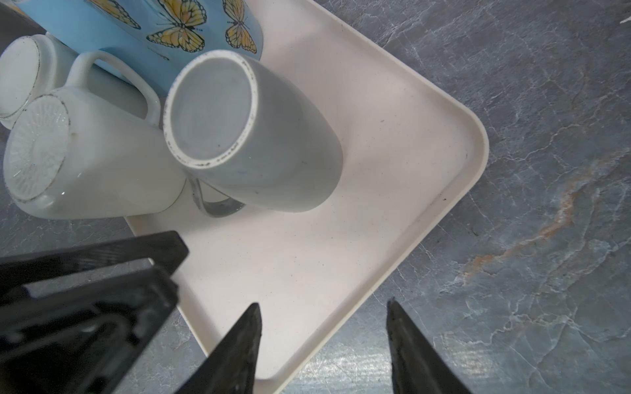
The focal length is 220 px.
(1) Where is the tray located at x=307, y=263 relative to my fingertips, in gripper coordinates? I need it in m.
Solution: Left 0.011 m, down 0.042 m, forward 0.074 m
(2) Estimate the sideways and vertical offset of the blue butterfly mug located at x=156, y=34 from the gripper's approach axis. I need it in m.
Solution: Left 0.115 m, up 0.110 m
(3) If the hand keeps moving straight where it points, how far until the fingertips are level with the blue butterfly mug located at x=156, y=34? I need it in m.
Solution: Roughly 0.118 m
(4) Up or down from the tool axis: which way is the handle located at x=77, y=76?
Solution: Up
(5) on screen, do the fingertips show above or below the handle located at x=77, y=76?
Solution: Below
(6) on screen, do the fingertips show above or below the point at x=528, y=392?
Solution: Above
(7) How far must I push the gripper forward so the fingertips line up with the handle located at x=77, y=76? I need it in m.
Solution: Roughly 0.124 m
